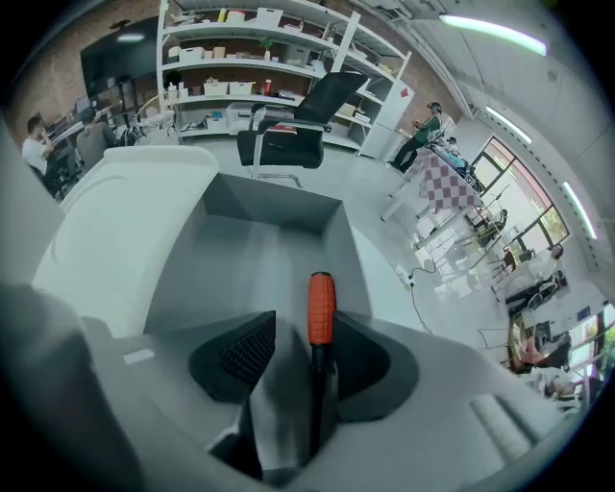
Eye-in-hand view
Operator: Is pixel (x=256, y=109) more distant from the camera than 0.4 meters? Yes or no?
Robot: Yes.
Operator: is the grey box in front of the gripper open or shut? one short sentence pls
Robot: The grey box is open.
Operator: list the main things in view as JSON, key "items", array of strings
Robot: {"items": ["gripper jaws", "tool with orange-red handle", "grey box", "white table", "black office chair", "white shelving unit", "storage bins", "wall-mounted screen", "table with checkered cloth", "people", "windows", "ceiling lights"]}
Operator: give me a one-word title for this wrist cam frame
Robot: Workshop
